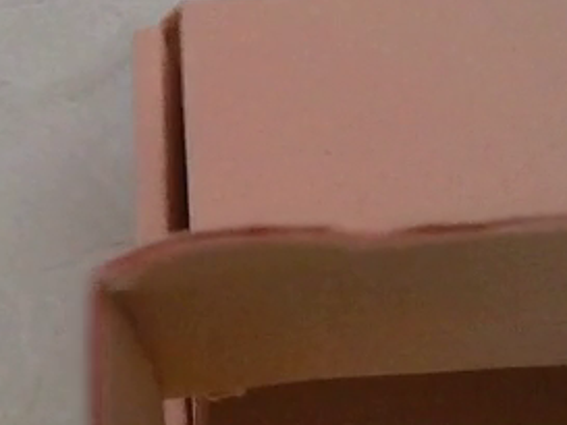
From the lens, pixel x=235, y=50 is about 13.5 cm away.
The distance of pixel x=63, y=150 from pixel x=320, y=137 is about 8.4 cm.
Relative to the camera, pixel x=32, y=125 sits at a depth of 18.3 cm.
